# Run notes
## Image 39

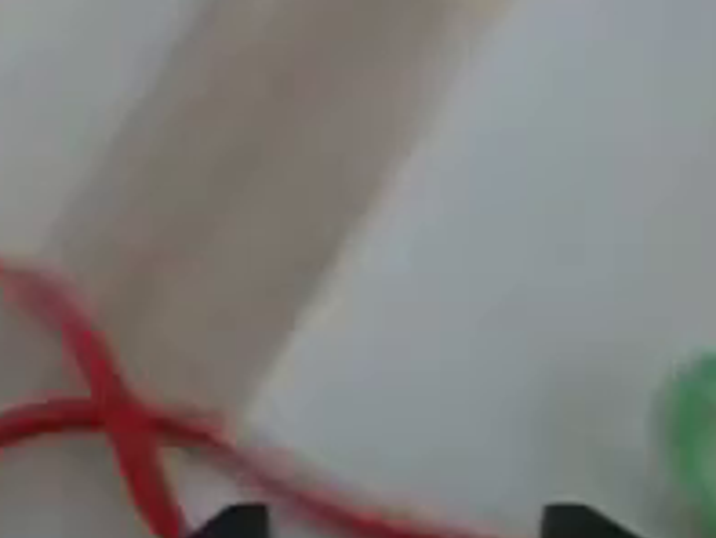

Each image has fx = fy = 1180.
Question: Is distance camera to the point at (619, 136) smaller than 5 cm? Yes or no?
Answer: no

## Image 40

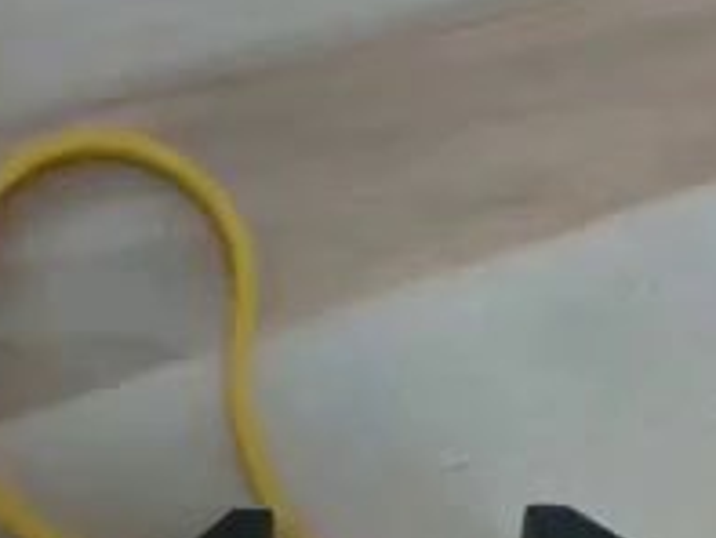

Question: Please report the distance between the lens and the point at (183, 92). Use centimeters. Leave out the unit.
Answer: 11.8

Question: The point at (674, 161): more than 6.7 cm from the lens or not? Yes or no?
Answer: yes

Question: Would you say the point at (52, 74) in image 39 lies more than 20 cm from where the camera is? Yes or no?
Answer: no

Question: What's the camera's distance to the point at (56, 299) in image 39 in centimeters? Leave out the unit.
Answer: 11.6

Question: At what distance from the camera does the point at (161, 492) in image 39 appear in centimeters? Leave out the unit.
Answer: 10.8

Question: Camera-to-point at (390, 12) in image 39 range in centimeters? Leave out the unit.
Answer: 12.8

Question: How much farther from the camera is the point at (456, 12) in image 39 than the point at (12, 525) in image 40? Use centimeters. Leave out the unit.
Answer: 2.2

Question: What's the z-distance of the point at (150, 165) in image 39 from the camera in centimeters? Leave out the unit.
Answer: 12.1

